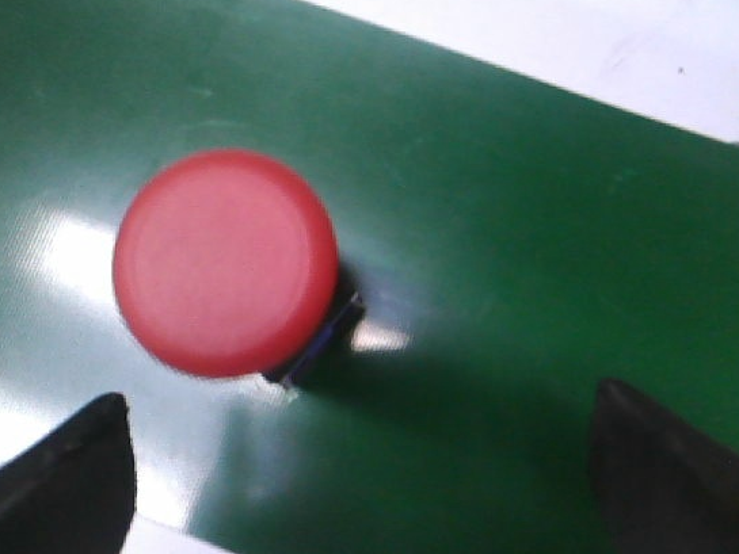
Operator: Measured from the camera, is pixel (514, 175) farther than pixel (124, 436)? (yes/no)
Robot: Yes
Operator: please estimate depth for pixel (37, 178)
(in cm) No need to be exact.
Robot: 18 centimeters
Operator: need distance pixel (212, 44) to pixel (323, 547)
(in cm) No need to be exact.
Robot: 14 centimeters
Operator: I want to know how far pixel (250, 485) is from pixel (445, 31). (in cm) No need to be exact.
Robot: 18 centimeters
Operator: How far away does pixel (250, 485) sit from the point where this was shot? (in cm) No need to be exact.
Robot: 17 centimeters
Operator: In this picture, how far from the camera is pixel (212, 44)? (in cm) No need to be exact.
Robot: 19 centimeters
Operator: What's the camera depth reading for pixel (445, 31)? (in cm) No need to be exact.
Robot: 26 centimeters
